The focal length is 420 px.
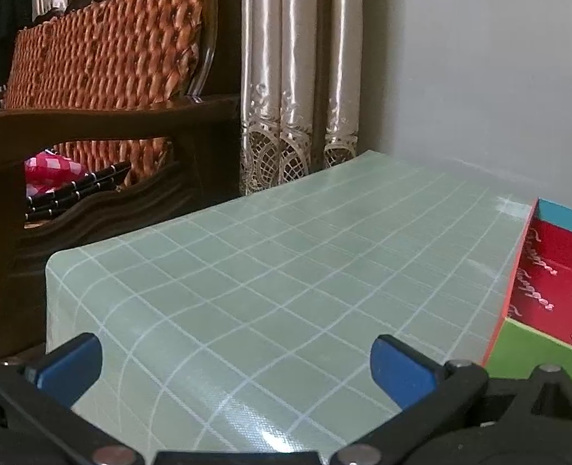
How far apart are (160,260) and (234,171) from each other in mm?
506

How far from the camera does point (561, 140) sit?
0.50 meters

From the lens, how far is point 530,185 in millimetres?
554

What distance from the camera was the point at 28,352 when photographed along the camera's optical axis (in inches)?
22.00

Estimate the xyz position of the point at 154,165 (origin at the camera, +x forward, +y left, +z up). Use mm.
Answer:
(772, 253, 131)

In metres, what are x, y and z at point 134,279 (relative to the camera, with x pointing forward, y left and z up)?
(0.289, 0.111, -0.034)

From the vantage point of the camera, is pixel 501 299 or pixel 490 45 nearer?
pixel 501 299

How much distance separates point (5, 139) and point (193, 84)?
1.261ft

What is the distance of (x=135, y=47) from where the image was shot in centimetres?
83.1

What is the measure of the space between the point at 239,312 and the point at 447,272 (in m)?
0.18

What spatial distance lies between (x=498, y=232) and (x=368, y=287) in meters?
0.20

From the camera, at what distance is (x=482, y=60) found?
548 millimetres

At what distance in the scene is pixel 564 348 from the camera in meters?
0.16

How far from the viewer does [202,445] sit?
18.9cm

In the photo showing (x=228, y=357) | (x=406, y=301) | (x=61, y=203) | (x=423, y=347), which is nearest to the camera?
(x=228, y=357)

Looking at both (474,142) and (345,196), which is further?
(474,142)

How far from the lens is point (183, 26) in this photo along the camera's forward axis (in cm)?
72.3

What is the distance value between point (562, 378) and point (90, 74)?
1181 millimetres

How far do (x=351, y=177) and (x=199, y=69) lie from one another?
1.268ft

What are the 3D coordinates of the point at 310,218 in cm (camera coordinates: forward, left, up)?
(41.3, -2.5, 1.4)

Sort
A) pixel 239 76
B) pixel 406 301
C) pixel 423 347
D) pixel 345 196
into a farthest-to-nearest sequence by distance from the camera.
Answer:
1. pixel 239 76
2. pixel 345 196
3. pixel 406 301
4. pixel 423 347

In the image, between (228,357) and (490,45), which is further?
(490,45)

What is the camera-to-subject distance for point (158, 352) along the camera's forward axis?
0.23 meters
